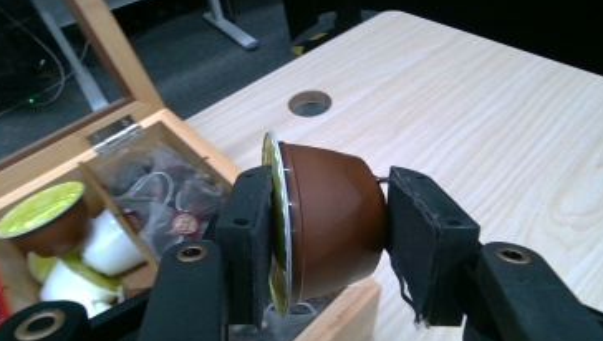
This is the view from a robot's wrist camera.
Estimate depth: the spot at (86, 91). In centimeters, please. The camera is 166.4 centimeters from the spot at (86, 91).
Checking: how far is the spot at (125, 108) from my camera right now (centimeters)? Somewhere near 29.3 centimeters.
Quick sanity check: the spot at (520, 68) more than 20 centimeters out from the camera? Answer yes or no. yes
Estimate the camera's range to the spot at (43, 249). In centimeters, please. The spot at (43, 249) sits about 22.1 centimeters away.
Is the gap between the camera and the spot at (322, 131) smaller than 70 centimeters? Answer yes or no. yes
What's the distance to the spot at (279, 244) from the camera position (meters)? I'd estimate 0.088 meters.
